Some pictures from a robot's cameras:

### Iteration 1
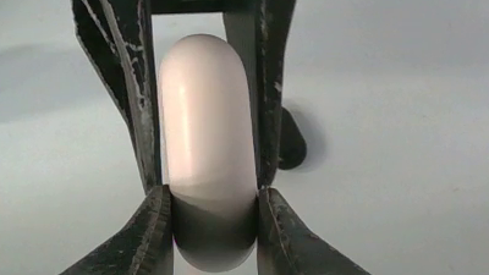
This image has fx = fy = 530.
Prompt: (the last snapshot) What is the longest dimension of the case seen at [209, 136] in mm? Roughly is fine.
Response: About 65 mm.


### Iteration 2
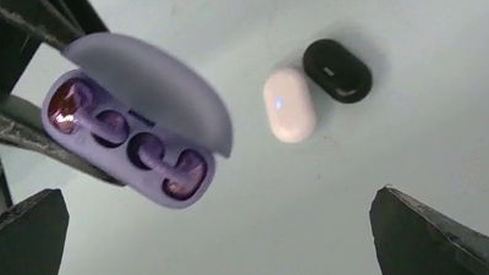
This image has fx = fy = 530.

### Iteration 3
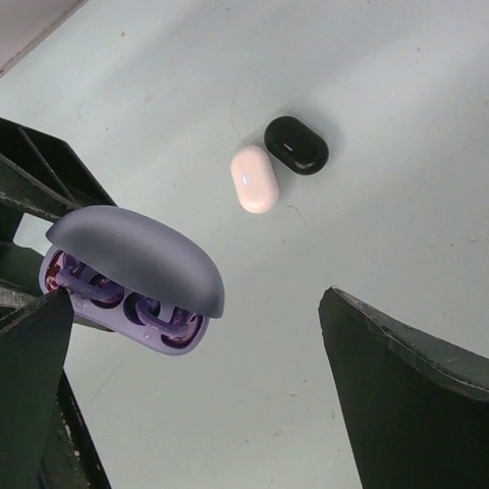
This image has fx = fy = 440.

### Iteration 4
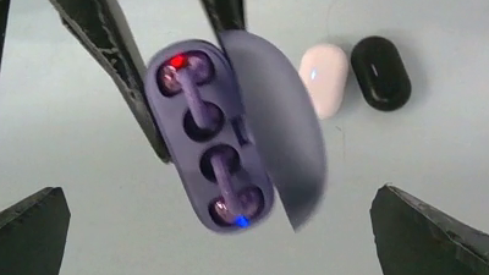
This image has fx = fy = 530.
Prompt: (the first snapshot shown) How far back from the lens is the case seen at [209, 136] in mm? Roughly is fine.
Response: The depth is 135 mm.

